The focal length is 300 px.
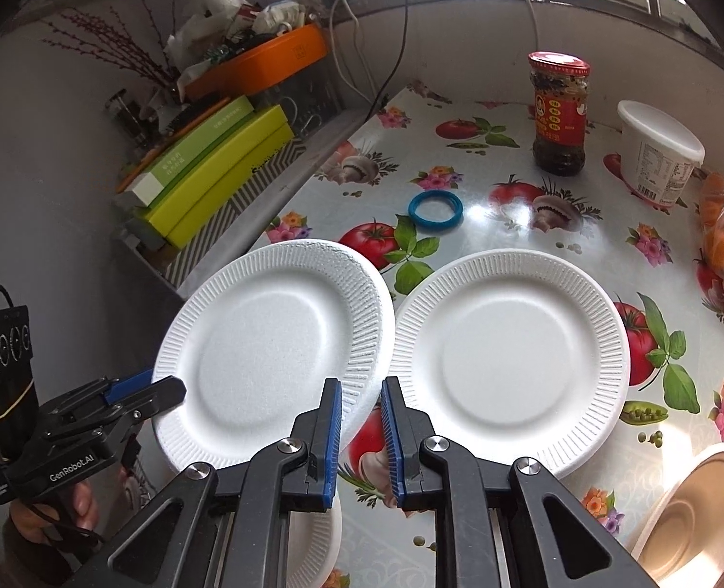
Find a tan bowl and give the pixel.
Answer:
[694,509]

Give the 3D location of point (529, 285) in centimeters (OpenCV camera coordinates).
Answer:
(12.7, -0.7, 20.2)

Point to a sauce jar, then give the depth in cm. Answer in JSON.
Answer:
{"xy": [560, 113], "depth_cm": 20.7}

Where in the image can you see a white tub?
[659, 159]

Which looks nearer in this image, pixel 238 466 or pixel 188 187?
pixel 238 466

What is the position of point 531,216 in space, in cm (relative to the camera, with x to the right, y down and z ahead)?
(16.2, -7.6, 24.8)

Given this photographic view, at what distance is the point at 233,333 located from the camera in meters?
0.182

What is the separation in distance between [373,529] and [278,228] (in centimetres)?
31.7

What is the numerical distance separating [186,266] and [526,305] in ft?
1.395

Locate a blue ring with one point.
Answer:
[436,210]

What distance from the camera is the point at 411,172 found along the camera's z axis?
13.44 inches

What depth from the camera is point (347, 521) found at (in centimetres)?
15.8

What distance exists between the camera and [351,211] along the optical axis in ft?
1.087

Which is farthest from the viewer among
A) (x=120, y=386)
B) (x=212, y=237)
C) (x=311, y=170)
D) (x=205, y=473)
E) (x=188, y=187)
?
(x=311, y=170)

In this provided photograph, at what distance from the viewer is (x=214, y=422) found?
0.490ft

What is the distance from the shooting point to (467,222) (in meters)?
0.268

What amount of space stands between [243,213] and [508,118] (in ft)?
1.437

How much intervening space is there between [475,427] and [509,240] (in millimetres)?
163

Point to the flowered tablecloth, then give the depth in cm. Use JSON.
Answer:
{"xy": [494, 193], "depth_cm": 27.9}

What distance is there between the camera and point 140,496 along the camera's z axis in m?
0.209

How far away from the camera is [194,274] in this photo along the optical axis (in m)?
0.388

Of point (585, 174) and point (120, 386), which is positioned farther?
point (585, 174)
